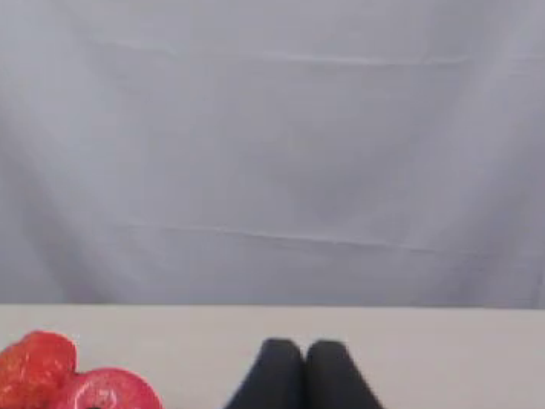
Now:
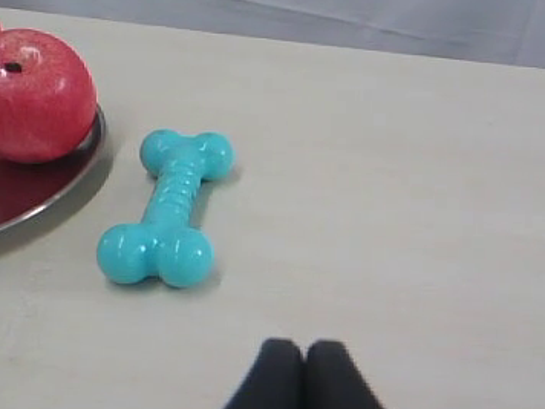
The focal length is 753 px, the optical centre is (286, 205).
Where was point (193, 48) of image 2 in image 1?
[242, 328]
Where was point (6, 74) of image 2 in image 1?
out of view
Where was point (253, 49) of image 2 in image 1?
[295, 323]
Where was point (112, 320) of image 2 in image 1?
out of view
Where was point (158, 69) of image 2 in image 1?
[213, 358]
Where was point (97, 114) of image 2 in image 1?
out of view
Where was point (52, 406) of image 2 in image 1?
out of view
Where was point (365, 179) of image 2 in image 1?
out of view
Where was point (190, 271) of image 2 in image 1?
out of view
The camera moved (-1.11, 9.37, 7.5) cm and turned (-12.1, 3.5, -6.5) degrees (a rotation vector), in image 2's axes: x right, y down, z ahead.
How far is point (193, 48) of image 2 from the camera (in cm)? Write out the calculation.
Same point in image 1: (242, 328)
Lens distortion: small
With the camera's turn undone = (242, 328) rotated by (12.1, -3.5, 6.5) degrees = (192, 160)
Shift in y = 160 − 48 = 112 px
Pixels from centre = 160 − 205 = -45 px
Depth = (focal length × move down − pixels from centre × move ahead) ÷ shift = (753 × 9.37 − (-45) × 7.5) ÷ 112 = (7055.61 − (-337.5)) ÷ 112 = 7393.11 ÷ 112 = 66.0 cm
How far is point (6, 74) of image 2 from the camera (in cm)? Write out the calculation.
Same point in image 1: out of view, so can't triangulate
Depth ≈ 44.4 cm
